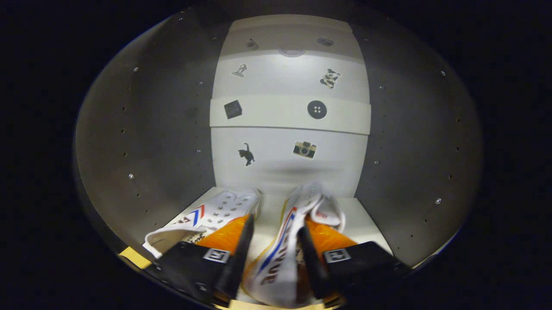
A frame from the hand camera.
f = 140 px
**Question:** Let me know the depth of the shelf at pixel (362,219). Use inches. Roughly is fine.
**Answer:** 8

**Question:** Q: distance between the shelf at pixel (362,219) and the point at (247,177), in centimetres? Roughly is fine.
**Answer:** 25

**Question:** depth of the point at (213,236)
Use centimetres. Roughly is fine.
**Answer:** 9

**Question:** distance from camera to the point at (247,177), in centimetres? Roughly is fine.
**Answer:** 30

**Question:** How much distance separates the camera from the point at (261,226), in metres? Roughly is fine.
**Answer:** 0.19

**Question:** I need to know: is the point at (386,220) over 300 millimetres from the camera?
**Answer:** no

